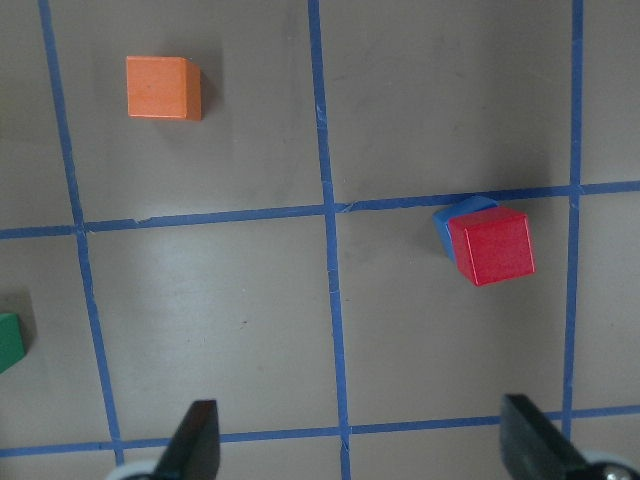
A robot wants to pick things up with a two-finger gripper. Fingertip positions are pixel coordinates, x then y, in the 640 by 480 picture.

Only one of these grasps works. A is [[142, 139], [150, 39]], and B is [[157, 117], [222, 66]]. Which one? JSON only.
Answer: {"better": "A", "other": "finger_hits_object"}

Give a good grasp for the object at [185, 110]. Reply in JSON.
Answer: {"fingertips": [[153, 133], [196, 55]]}

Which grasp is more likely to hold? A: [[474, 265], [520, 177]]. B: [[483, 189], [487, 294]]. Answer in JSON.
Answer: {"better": "B", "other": "finger_hits_object"}

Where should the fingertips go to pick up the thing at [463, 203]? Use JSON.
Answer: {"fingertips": [[458, 284], [513, 197]]}

